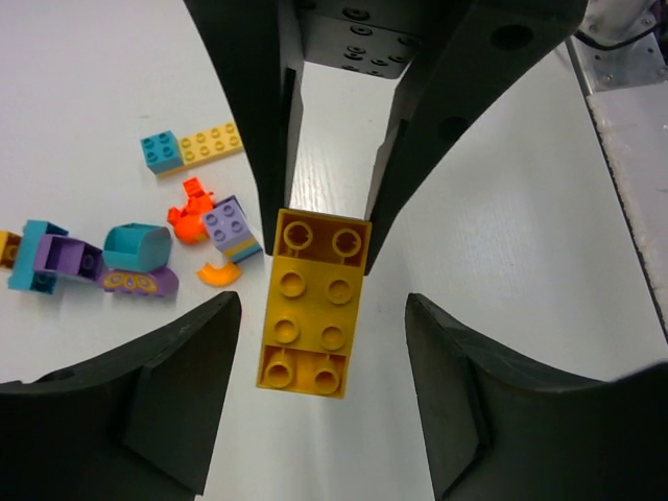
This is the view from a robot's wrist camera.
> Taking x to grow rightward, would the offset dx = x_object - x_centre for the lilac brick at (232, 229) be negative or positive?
Negative.
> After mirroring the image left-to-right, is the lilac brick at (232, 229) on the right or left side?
Right.
